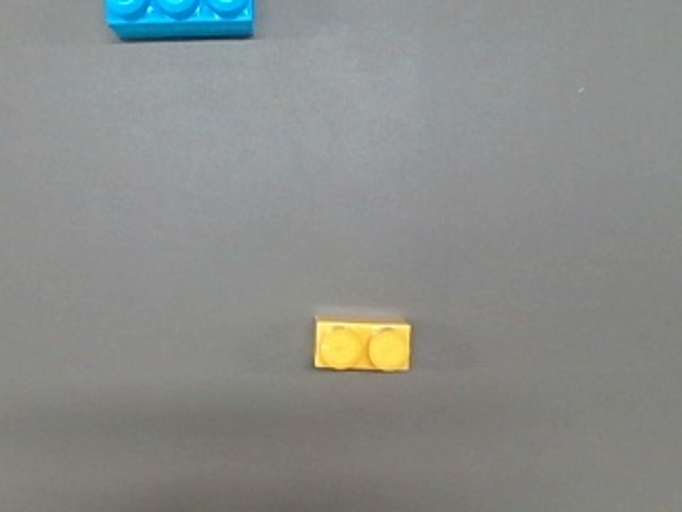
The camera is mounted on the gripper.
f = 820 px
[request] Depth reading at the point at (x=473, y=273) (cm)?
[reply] 58.4 centimetres
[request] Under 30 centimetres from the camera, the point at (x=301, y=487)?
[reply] nope
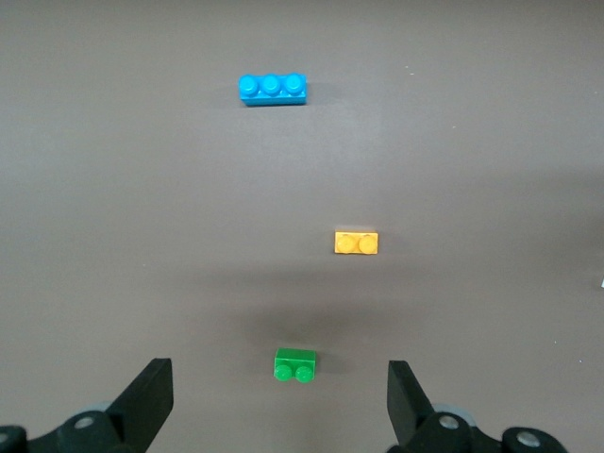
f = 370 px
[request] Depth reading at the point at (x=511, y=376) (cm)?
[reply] 59.6 centimetres
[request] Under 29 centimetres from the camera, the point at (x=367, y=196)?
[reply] nope
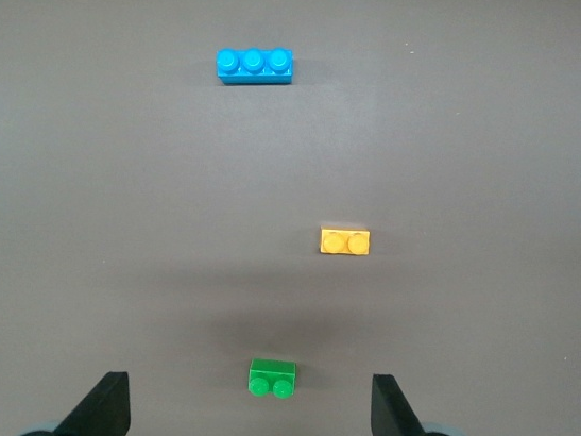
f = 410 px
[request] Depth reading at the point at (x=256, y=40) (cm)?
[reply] 55.0 centimetres
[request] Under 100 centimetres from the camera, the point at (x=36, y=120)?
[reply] yep
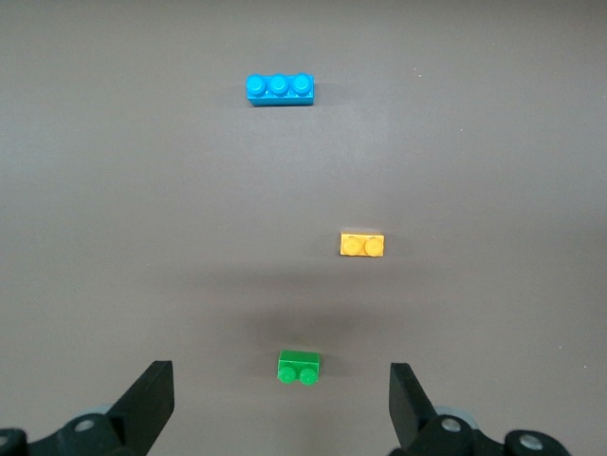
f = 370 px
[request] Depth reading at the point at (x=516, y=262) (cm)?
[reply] 57.3 centimetres
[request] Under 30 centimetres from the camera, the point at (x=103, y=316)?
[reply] nope
